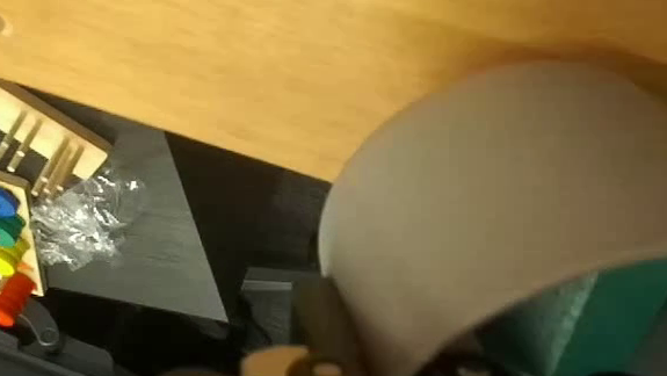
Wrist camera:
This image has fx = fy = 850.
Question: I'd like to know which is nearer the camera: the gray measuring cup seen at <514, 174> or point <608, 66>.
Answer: The gray measuring cup seen at <514, 174> is closer.

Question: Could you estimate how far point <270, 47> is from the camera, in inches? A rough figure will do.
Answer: Close to 8 in.

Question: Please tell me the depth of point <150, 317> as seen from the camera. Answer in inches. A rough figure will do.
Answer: Depth: 54 in.

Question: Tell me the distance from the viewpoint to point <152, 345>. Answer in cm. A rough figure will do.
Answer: Close to 136 cm.

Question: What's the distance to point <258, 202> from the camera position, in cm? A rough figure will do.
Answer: Somewhere near 90 cm.

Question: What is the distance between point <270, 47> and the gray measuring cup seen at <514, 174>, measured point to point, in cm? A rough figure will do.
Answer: Around 8 cm, point to point.

